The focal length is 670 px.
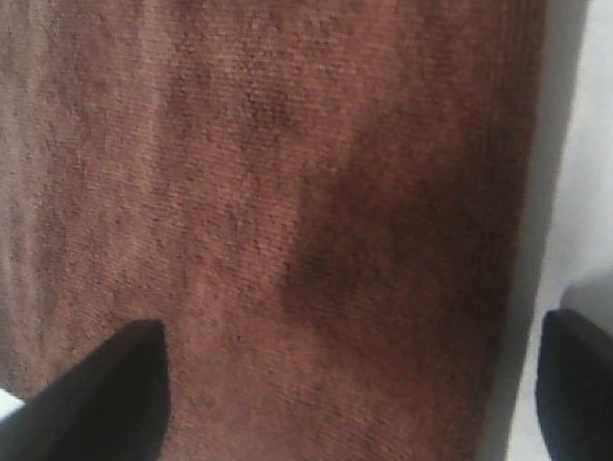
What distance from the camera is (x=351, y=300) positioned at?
14.0 centimetres

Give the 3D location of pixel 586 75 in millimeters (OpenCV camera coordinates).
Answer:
(44, -24, 102)

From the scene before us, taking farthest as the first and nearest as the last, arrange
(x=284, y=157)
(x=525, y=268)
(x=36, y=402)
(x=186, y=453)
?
1. (x=186, y=453)
2. (x=284, y=157)
3. (x=525, y=268)
4. (x=36, y=402)

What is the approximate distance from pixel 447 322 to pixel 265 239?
1.81 inches

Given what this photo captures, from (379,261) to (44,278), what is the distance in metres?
0.118

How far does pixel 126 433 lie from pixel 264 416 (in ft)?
0.212

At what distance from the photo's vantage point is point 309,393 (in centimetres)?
15.2

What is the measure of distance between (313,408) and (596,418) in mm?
69

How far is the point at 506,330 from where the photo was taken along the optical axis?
0.122 m

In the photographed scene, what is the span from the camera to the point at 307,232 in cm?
14.3

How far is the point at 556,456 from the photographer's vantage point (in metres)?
0.114

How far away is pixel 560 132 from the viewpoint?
10.7cm

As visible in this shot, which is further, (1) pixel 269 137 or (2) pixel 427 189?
(1) pixel 269 137

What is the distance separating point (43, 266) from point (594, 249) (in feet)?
0.523

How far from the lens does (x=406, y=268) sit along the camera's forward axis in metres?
0.130

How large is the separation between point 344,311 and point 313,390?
0.021 m

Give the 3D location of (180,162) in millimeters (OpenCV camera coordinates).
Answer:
(-30, -16, 163)

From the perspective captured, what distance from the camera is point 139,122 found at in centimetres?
16.8

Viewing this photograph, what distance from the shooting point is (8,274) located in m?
0.220

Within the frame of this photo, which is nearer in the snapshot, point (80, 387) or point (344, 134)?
point (80, 387)

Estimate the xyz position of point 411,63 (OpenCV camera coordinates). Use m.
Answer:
(0.019, -0.030, 0.120)

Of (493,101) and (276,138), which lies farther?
(276,138)

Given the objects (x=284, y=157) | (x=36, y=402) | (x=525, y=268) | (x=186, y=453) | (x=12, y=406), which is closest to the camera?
(x=36, y=402)
